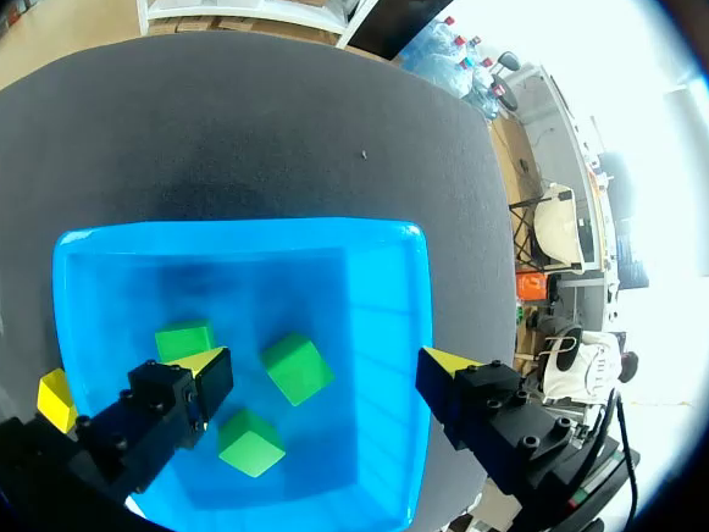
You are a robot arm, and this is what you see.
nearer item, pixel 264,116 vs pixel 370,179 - pixel 264,116
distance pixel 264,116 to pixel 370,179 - 9.7 cm
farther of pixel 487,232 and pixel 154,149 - pixel 487,232
